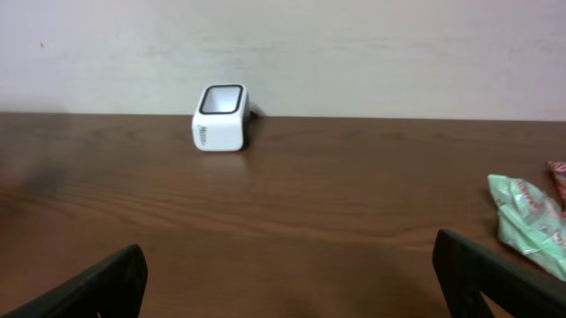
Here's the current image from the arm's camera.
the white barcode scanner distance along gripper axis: 15 in
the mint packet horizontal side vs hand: Right
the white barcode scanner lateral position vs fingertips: 4 in left
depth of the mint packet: 11 in
